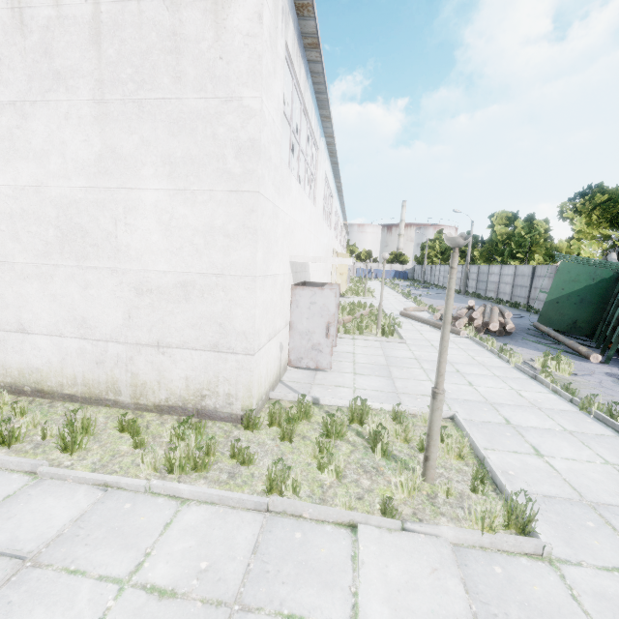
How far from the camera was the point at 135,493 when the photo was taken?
3.76m

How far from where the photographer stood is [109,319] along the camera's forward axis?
5.55m

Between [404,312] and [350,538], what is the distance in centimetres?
1608

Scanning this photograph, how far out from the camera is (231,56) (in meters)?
4.64

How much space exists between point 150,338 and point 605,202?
28.5 metres

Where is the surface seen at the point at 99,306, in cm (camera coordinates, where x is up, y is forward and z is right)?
(6, 555, -377)

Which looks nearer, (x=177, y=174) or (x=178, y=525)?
(x=178, y=525)

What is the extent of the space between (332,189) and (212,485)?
16968mm

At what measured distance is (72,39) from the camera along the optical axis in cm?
495

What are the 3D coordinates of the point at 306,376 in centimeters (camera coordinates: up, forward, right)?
(-172, 794, -9)

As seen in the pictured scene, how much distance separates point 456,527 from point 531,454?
2.66 meters

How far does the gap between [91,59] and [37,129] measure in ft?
4.91

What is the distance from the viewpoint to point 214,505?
3.65 meters

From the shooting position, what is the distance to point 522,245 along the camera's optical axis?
3131 cm

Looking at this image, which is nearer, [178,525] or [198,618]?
[198,618]

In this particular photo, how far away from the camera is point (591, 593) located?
9.42ft

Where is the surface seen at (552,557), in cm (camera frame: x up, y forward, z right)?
(-258, 321, 253)

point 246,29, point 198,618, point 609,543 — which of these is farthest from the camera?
point 246,29

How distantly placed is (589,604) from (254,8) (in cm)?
796

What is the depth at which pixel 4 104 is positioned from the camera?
527cm

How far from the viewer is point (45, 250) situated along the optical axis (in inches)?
218

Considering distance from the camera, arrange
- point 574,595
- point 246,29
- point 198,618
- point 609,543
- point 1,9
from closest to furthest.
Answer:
point 198,618
point 574,595
point 609,543
point 246,29
point 1,9

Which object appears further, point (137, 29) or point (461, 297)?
point (461, 297)
